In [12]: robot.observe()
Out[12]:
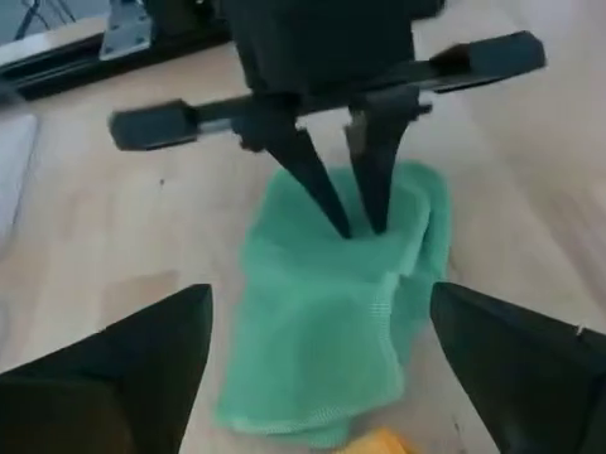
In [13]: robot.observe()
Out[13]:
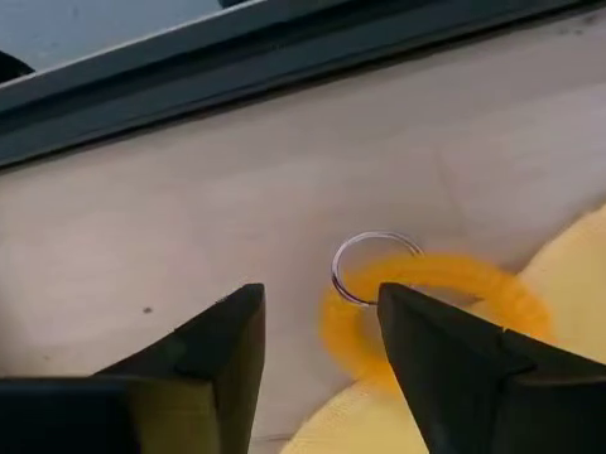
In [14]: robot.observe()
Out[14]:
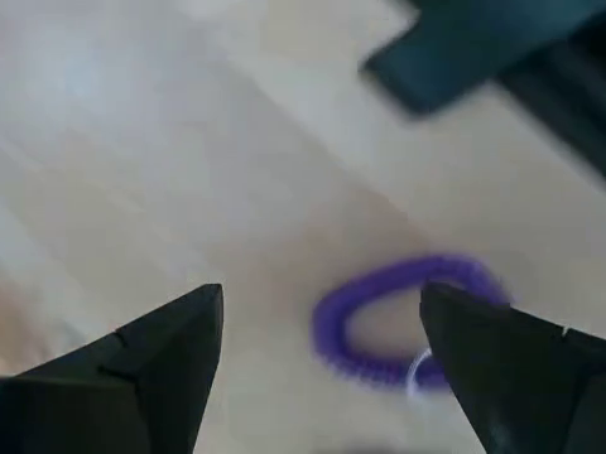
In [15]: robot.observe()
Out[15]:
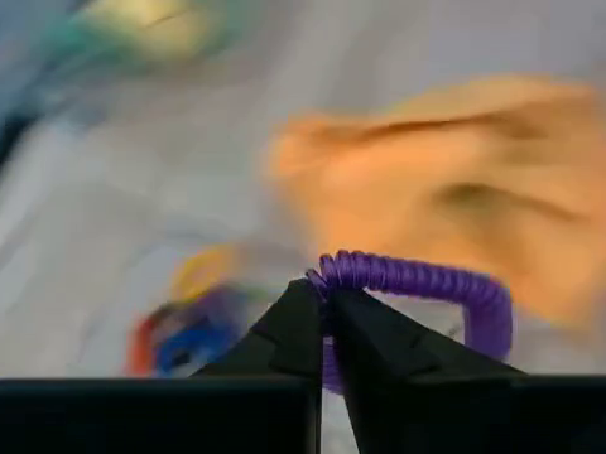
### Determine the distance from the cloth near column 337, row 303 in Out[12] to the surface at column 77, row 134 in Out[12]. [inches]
11.4

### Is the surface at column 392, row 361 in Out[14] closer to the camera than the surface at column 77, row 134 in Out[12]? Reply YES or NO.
YES

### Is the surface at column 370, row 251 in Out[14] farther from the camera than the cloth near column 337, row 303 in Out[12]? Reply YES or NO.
NO

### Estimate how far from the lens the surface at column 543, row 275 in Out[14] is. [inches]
4.6

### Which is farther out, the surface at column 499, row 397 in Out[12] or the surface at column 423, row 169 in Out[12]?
surface at column 423, row 169 in Out[12]

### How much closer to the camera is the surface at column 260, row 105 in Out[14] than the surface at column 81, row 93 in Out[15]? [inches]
11.8

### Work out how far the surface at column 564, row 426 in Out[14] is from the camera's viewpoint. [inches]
2.5

